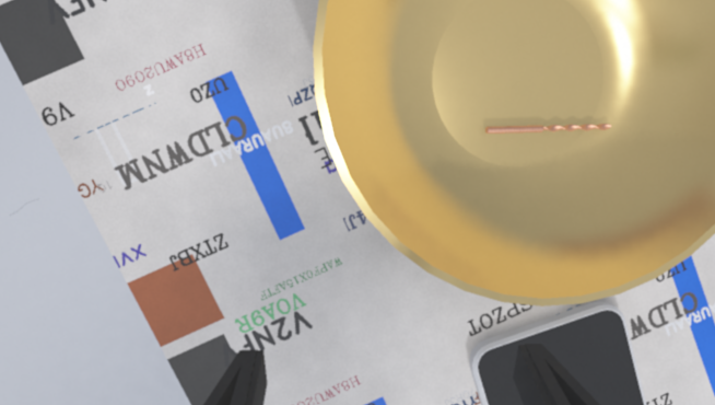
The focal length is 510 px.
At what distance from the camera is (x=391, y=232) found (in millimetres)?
182

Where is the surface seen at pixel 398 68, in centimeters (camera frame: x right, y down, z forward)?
(1.7, -5.6, 21.1)

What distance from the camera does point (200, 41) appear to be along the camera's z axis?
0.690 ft

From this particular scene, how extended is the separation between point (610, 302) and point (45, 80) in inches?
10.51

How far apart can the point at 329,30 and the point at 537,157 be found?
0.357ft

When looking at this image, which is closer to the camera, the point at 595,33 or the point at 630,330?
the point at 595,33

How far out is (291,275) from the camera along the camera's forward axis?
0.23 metres

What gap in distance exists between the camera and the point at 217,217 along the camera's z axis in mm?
219

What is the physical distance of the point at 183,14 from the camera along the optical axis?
209 mm

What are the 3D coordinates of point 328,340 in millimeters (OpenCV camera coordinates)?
(-13, 63, 230)

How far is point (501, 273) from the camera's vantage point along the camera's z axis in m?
0.20

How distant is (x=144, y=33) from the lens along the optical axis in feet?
0.68

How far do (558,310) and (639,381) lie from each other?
50 millimetres

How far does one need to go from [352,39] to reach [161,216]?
4.29 inches

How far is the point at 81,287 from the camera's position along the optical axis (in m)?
0.22
